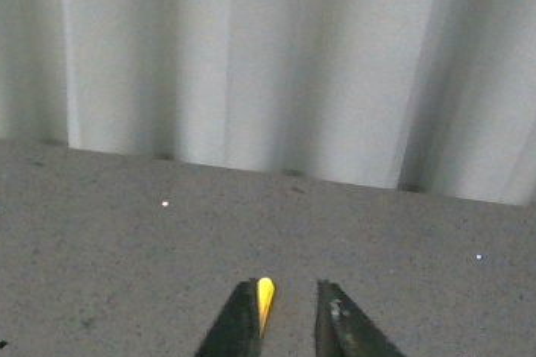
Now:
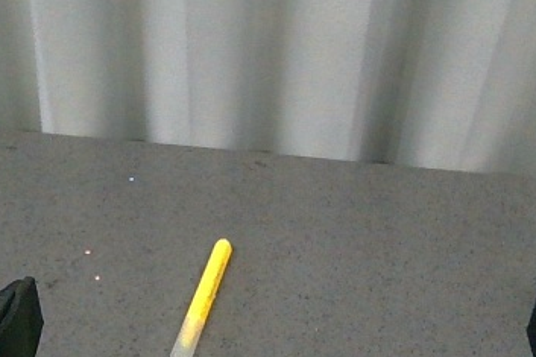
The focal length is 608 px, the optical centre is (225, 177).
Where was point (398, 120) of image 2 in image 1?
[440, 148]
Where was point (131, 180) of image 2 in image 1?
[164, 204]
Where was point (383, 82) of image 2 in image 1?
[428, 109]
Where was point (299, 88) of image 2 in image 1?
[341, 113]
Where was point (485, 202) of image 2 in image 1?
[530, 239]
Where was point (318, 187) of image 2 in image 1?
[357, 217]
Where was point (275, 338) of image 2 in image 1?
out of view
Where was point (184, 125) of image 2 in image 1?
[218, 145]
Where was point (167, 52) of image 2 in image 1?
[205, 70]
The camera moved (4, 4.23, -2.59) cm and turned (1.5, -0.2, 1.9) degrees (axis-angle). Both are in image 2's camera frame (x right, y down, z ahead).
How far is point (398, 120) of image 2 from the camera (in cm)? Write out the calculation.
Same point in image 1: (440, 148)
Lens distortion: small
Without the rotation = (440, 148) rotated by (-1.5, 0.2, -1.9) degrees = (441, 157)
Parallax in x = 441 − 398 = 43 px
Pixels from centre = 441 − 225 = 216 px
Depth = (focal length × move right − pixels from centre × move ahead) / parallax = (608 × 4 − 216 × (-2.59)) / 43 = (2432 − (-559.44)) / 43 = 2991.44 / 43 = 69.6 cm
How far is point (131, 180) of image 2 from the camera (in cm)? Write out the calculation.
Same point in image 1: (164, 204)
Lens distortion: small
Without the rotation = (164, 204) rotated by (-1.5, 0.2, -1.9) degrees = (167, 222)
Parallax in y = 222 − 180 = 42 px
Pixels from centre = 222 − 177 = 45 px
Depth = (focal length × move down − pixels from centre × move ahead) / parallax = (608 × 4.23 − 45 × (-2.59)) / 42 = (2571.84 − (-116.55)) / 42 = 2688.39 / 42 = 64.0 cm
